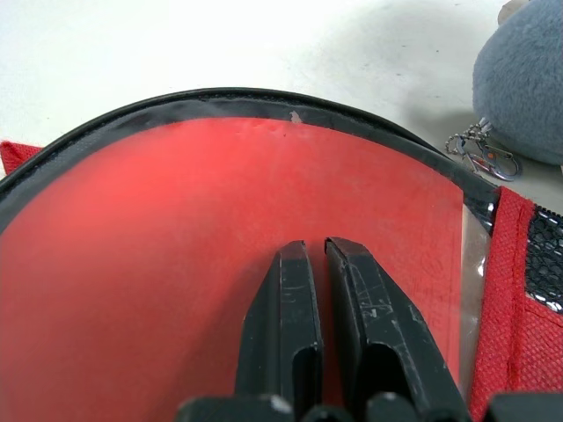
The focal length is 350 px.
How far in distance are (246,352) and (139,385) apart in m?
0.041

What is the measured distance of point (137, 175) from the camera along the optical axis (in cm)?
12.1

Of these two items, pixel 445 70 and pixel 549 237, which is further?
pixel 445 70

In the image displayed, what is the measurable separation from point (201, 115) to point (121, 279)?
6.9 centimetres

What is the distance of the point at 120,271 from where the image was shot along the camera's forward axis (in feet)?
0.333

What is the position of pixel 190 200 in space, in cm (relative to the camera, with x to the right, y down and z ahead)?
(-3.1, -0.4, 11.7)

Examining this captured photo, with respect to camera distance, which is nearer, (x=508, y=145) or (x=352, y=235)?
(x=352, y=235)

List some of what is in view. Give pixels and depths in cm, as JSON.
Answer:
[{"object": "table tennis paddle", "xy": [176, 238], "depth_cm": 10.9}, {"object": "metal clip", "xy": [484, 158], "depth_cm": 15.3}]

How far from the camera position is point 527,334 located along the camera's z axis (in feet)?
0.311

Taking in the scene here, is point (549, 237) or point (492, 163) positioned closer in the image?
point (549, 237)

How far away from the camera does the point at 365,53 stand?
210 mm

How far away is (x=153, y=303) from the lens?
0.318ft

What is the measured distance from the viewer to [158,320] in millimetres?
94

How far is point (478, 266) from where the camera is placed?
0.106 metres

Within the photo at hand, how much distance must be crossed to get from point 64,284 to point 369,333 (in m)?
0.086

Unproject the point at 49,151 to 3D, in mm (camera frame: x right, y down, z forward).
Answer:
(-80, -21, 119)

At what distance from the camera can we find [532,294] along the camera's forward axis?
10.4 centimetres

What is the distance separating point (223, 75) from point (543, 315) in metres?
0.178
